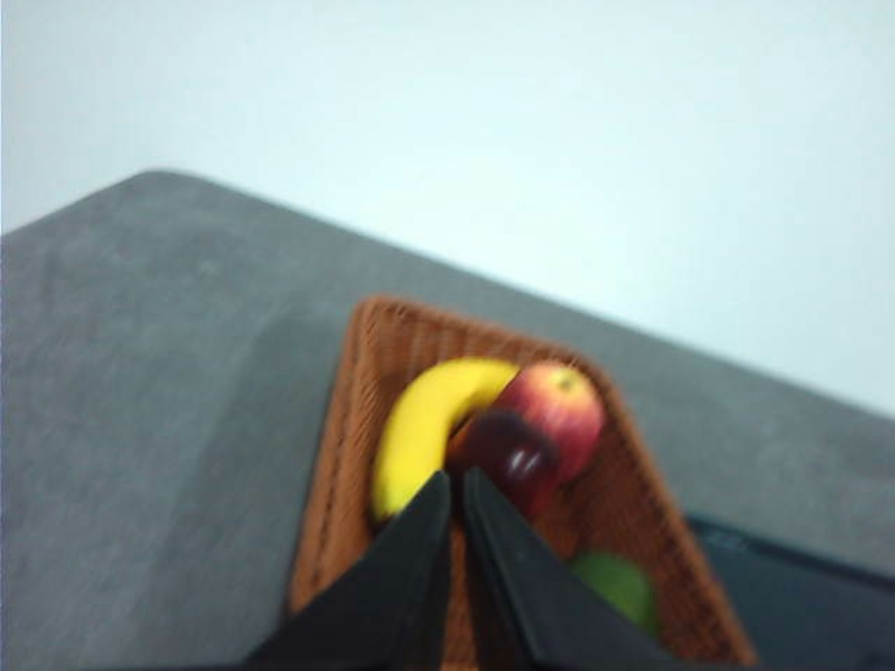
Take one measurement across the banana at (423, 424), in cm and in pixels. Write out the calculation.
Physical size ≈ 4.0 cm
Edge pixels: (396, 402), (446, 442)
Size in pixels = √((446 - 396)² + (442 - 402)²) = 64 px
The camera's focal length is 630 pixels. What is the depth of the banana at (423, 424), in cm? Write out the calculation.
Distance from the camera = focal length · physical size / size in pixels = 630 · 4.0 / 64 = 39.4 cm
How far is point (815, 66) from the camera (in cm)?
66.6
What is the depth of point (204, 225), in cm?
62.8
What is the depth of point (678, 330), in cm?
82.5
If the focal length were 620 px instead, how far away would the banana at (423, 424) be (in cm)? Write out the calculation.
Distance from the camera = focal length · physical size / size in pixels = 620 · 4.0 / 64 = 38.8 cm
